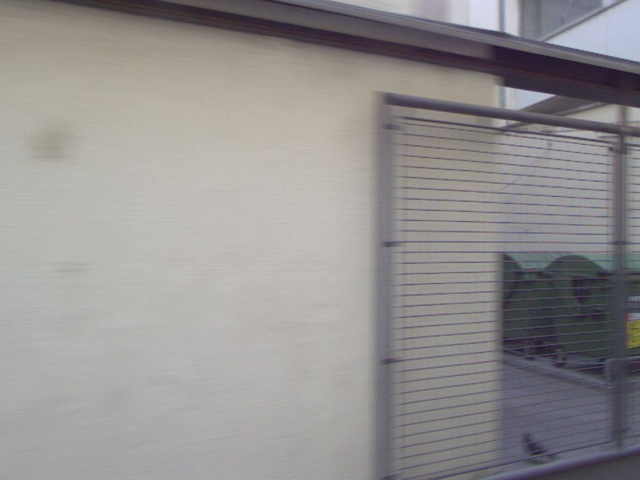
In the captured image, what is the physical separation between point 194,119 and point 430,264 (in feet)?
3.91

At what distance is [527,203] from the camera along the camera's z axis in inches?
385

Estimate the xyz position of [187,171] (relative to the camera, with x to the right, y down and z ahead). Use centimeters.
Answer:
(-50, -25, 219)

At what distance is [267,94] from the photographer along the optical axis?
2292 mm

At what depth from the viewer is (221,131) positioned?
87.5 inches

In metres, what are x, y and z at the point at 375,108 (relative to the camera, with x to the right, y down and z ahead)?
(0.23, -0.54, 2.43)

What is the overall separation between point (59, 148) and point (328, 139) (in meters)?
1.03

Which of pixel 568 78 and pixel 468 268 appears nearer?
pixel 468 268

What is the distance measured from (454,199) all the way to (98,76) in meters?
1.61

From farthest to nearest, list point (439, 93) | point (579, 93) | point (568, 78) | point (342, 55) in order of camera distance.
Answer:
point (579, 93) → point (568, 78) → point (439, 93) → point (342, 55)

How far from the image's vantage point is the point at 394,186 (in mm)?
2543

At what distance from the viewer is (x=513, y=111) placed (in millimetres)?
2686

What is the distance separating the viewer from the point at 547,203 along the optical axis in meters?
9.34

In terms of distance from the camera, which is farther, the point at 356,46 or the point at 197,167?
the point at 356,46

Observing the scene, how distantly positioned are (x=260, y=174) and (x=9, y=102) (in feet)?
2.94

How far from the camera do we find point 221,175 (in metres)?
2.24

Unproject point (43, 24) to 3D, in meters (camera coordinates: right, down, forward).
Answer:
(-0.94, -0.70, 1.95)

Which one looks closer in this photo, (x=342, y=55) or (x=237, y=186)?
(x=237, y=186)

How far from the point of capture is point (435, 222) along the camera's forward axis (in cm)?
263

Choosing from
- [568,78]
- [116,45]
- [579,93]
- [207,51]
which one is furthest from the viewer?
[579,93]

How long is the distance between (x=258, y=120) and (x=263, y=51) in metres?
0.27

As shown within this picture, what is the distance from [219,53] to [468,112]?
3.81ft

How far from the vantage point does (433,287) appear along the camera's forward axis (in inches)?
103
